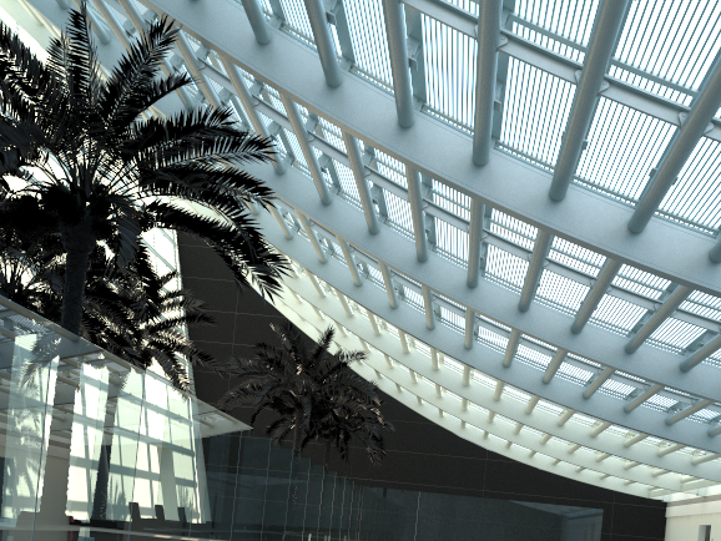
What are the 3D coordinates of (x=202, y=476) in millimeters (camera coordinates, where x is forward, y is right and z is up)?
(15607, -2298, -2943)

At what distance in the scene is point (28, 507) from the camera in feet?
30.7

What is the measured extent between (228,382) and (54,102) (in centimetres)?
3135

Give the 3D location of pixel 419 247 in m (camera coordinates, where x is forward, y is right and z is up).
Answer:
(18.03, 0.96, 0.35)

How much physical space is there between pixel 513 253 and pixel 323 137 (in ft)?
11.3

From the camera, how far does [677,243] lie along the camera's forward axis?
12461mm

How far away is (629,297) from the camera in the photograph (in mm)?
15541

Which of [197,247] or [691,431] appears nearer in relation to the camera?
[691,431]

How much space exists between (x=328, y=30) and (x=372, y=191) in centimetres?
589

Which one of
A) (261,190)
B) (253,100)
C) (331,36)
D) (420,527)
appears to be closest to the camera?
(331,36)

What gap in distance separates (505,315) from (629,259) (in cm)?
619

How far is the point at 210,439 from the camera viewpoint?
16.0 meters

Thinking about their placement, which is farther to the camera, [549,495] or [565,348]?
[549,495]

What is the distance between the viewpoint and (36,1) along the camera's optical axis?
67.6 ft

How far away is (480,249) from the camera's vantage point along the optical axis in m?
16.6

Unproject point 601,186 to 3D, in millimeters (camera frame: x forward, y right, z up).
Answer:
(12756, 2730, 923)

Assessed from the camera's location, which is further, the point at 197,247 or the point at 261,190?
the point at 197,247

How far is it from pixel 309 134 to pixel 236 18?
10.4 ft

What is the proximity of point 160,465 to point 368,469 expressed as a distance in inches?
1179

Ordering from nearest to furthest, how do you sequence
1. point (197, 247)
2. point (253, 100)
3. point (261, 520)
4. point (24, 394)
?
point (24, 394), point (253, 100), point (261, 520), point (197, 247)

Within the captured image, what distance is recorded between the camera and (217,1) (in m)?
13.6

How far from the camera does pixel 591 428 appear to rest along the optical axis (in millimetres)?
29924

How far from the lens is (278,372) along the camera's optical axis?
101 feet
